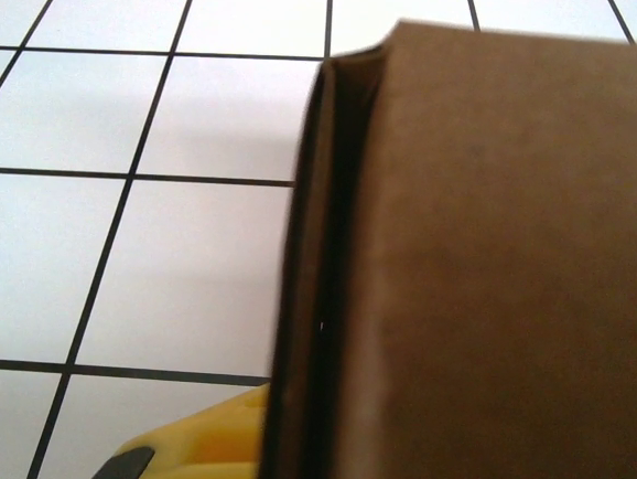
I'd like the distance from the camera to point <207, 76>.
A: 130 mm
B: 266 mm

B

I'd like the distance from the camera to point <281, 221>.
A: 213 mm
B: 439 mm

A

I'd like the distance from the camera to point <137, 217>.
A: 212 mm
B: 145 mm
C: 99 mm
D: 311 mm

A

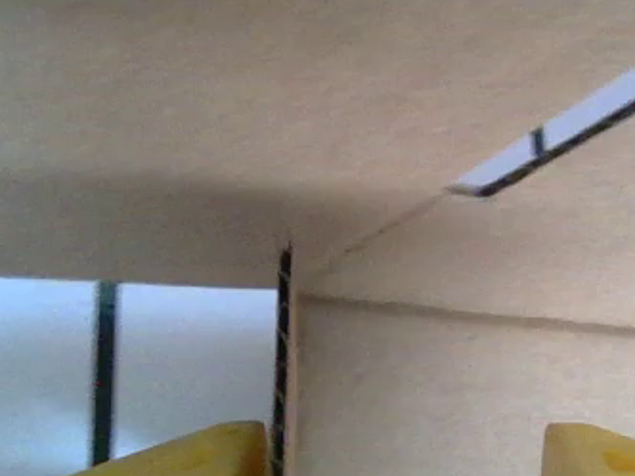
I'd like the distance from the camera to point <377, 404>.
A: 138 mm
B: 68 mm
C: 33 mm

A

I'd like the distance from the camera to point <29, 358>.
A: 223 mm
B: 139 mm
C: 86 mm
D: 357 mm

B

I'd like the distance from the camera to point <628, 385>.
A: 273 mm
B: 159 mm

B

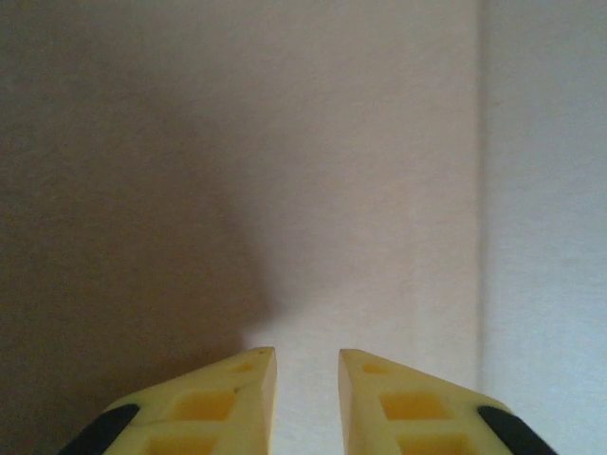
I'd like the distance from the camera to point <200, 44>.
A: 87 mm
B: 140 mm

A

I'd like the distance from the camera to point <137, 144>.
A: 81 mm
B: 40 mm

A

I'd like the distance from the camera to point <108, 351>.
A: 45 mm
B: 83 mm

B

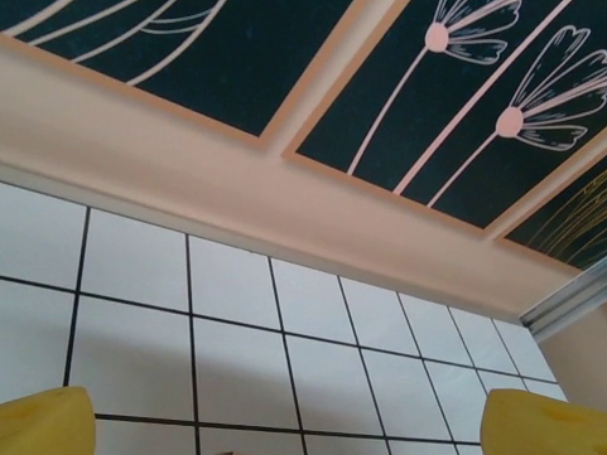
I'd like the distance from the camera to point <470, 245>.
A: 1145 mm
B: 693 mm
C: 419 mm
D: 1894 mm

B

I'd like the distance from the camera to point <347, 22>.
A: 424 mm
B: 629 mm
C: 935 mm
D: 285 mm

A

I'd like the distance from the camera to point <582, 252>.
A: 765 mm
B: 1237 mm
C: 292 mm
D: 473 mm

A

